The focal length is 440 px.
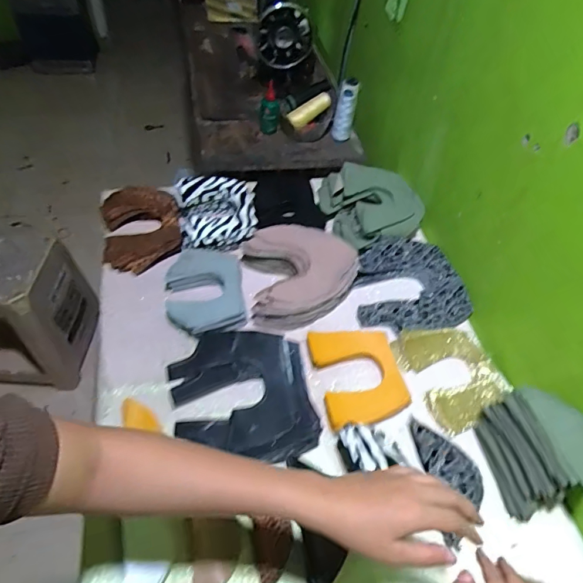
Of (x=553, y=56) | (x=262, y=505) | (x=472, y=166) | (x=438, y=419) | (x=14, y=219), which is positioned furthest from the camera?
(x=14, y=219)

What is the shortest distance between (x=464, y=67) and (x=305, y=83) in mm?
458

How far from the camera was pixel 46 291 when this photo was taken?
121.9cm

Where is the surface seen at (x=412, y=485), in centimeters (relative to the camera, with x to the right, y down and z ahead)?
(10.5, 16.9, 38.5)

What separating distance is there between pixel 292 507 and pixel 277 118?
87.4cm

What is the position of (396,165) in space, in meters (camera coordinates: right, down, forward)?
(0.231, -0.279, 0.978)

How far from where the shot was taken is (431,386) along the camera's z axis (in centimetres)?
67.5

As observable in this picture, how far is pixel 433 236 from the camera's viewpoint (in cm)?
85.9

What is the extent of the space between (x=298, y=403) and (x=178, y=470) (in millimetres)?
266

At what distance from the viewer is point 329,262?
75.2 centimetres

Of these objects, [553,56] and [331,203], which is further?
[331,203]

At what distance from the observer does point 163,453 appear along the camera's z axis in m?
0.37

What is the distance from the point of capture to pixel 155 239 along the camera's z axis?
0.80m

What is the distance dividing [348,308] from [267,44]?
0.66m

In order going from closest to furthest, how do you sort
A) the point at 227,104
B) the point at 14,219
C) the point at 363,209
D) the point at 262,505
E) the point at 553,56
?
the point at 262,505
the point at 553,56
the point at 363,209
the point at 227,104
the point at 14,219

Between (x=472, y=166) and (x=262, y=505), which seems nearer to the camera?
(x=262, y=505)

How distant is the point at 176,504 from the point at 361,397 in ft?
1.11

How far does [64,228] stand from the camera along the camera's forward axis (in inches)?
71.15

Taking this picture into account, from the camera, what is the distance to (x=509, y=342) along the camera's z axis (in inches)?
26.19

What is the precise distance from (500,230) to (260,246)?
0.38 m

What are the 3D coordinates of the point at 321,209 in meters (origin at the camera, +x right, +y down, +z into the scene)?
(0.060, -0.162, 0.880)

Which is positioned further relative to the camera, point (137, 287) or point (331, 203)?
point (331, 203)

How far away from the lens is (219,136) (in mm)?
1061
